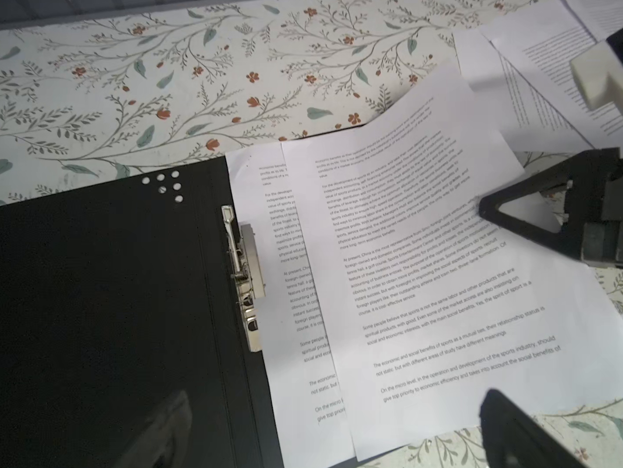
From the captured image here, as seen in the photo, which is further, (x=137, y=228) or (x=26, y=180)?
(x=26, y=180)

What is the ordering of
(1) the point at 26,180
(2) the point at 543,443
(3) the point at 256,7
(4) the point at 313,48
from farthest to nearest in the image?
(3) the point at 256,7 → (4) the point at 313,48 → (1) the point at 26,180 → (2) the point at 543,443

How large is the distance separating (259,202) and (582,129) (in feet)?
1.378

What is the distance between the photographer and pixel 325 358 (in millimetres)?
260

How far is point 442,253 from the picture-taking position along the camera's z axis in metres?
0.276

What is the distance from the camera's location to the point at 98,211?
319 mm

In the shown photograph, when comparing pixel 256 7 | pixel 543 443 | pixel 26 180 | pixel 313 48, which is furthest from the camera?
pixel 256 7

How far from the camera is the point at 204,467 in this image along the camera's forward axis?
0.766ft

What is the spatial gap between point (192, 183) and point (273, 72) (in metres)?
0.179

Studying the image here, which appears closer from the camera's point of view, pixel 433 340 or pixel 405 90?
pixel 433 340

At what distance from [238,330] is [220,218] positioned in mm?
109

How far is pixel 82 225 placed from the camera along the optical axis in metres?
0.313

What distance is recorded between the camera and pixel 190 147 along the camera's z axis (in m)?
0.352

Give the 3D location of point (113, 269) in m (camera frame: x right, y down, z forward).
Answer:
(-0.186, 0.032, 0.296)

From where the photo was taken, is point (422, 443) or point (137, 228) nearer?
point (422, 443)

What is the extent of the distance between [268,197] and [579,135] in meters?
0.400

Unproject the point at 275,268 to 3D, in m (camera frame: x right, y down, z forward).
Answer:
(-0.033, 0.032, 0.291)

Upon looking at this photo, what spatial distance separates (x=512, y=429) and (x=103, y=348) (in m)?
0.306

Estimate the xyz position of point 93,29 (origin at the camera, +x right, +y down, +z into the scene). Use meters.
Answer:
(-0.290, -0.256, 0.425)

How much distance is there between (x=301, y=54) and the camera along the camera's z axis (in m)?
0.410

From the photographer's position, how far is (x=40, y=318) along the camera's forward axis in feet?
0.917

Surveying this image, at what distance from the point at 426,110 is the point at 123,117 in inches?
13.73

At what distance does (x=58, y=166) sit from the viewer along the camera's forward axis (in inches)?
13.51
